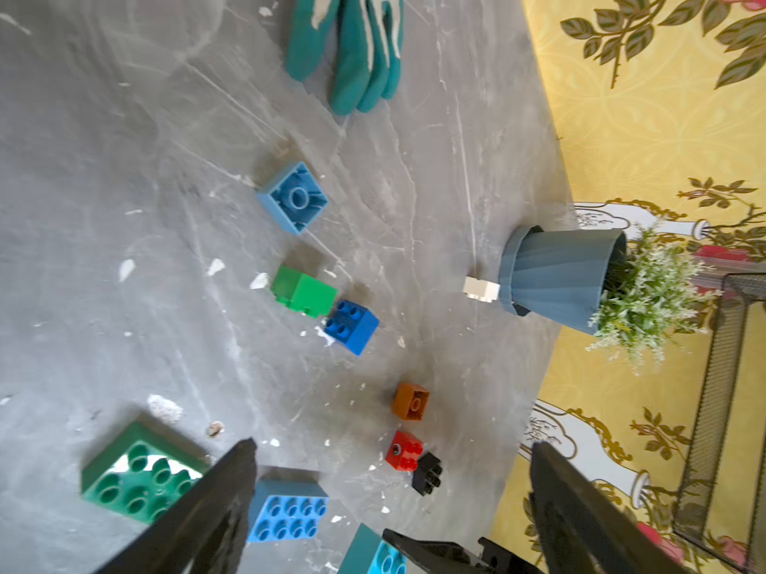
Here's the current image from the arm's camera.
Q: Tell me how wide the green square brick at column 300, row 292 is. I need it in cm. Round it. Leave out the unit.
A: 2
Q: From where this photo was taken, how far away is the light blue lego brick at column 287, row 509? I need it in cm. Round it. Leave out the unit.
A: 24
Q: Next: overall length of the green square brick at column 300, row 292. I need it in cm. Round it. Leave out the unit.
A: 4
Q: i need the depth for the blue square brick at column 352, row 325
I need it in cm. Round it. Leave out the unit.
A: 25
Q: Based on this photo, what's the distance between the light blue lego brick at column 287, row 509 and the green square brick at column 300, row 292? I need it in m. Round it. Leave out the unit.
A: 0.16
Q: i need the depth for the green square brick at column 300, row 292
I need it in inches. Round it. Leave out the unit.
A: 8
